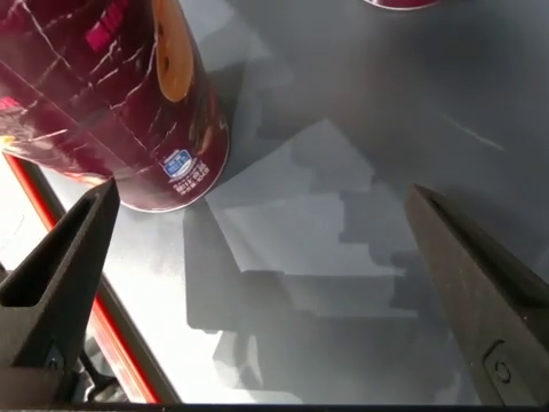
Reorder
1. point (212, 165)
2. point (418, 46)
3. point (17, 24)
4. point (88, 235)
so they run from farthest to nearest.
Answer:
point (418, 46) > point (212, 165) > point (88, 235) > point (17, 24)

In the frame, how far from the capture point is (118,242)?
0.183 meters

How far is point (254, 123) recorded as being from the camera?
0.193 m

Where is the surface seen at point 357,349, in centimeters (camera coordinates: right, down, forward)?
(3.7, 6.5, 17.3)

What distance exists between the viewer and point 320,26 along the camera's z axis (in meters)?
0.203

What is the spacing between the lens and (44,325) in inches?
2.71

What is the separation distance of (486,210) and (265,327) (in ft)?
0.386

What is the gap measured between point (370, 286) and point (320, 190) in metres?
0.051

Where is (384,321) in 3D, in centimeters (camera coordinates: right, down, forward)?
(5.0, 5.2, 17.5)

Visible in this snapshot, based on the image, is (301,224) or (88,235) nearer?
(88,235)

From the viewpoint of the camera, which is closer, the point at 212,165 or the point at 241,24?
the point at 212,165

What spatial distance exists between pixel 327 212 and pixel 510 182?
0.087 m

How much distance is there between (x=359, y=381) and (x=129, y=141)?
0.141 metres

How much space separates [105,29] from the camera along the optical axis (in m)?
0.074

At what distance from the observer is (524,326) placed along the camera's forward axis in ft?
0.247

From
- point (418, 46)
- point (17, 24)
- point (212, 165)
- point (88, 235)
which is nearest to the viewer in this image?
point (17, 24)

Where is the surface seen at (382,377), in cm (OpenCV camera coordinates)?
(4.8, 7.6, 17.0)

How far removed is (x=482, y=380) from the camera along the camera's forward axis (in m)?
0.089

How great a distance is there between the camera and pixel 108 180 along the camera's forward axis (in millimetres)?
119

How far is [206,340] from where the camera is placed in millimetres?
173

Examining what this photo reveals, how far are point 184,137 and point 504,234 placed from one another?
6.00 inches

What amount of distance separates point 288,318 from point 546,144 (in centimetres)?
14.9

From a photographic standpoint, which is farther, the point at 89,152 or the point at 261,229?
the point at 261,229
